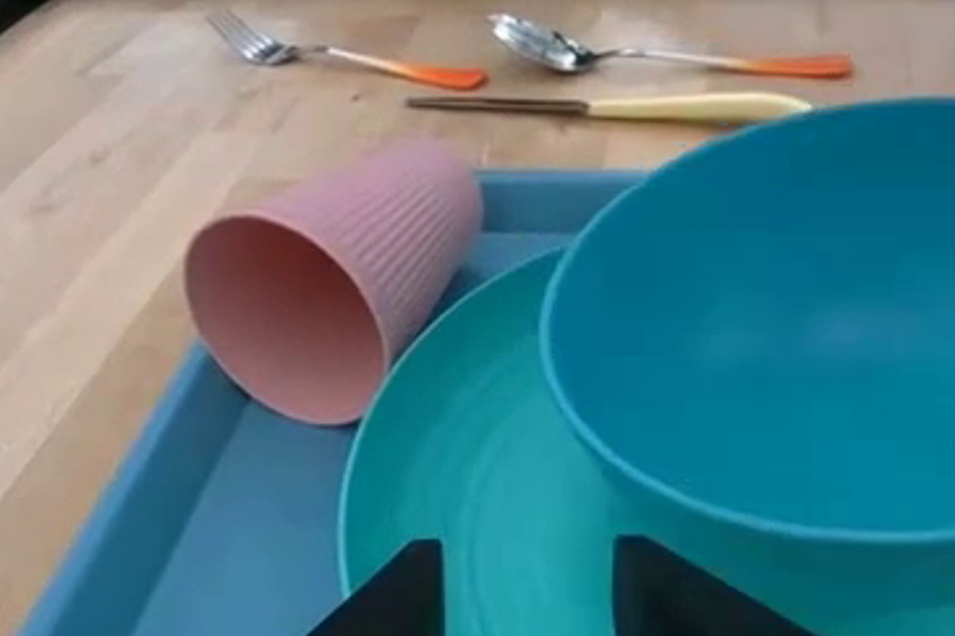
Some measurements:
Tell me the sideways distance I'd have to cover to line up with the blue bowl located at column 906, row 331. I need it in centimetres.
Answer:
11.8 cm right
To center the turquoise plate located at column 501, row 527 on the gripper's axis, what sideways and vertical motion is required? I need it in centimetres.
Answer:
0.7 cm right, 6.2 cm down
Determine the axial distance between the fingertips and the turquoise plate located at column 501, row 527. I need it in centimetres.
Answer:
13.1 cm
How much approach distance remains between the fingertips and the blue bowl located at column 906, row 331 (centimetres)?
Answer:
13.0 cm
